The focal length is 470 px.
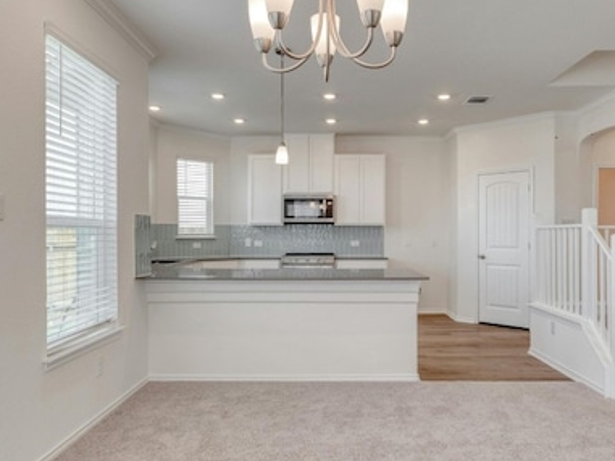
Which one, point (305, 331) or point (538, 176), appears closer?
point (305, 331)

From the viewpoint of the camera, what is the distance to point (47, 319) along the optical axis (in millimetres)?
2435

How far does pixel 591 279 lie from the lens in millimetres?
3566

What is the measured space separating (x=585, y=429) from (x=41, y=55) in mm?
3668

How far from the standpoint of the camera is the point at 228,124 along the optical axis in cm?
624

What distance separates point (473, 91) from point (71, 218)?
3.93 m

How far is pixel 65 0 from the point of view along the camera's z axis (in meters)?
2.61

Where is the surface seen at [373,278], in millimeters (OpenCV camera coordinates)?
(532, 385, 3686)

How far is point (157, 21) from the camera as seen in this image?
3237 millimetres

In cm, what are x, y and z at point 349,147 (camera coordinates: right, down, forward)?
(63, -123, 694)

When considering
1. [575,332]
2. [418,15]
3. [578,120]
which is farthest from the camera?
[578,120]

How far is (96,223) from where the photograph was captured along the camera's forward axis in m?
2.95

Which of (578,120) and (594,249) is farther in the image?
(578,120)

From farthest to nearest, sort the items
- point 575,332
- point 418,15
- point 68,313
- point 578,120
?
point 578,120 > point 575,332 > point 418,15 > point 68,313

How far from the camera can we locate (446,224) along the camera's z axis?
691 centimetres

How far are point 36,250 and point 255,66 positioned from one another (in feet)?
8.13

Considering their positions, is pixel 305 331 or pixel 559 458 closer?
pixel 559 458

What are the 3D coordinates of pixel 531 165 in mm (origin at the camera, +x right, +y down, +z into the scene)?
(2826, -813, 5803)

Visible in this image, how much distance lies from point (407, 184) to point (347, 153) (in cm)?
101

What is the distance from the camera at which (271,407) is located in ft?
10.4

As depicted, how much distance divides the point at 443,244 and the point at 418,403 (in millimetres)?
4065

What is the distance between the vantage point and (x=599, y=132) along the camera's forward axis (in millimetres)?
5317

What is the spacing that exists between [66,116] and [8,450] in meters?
1.72
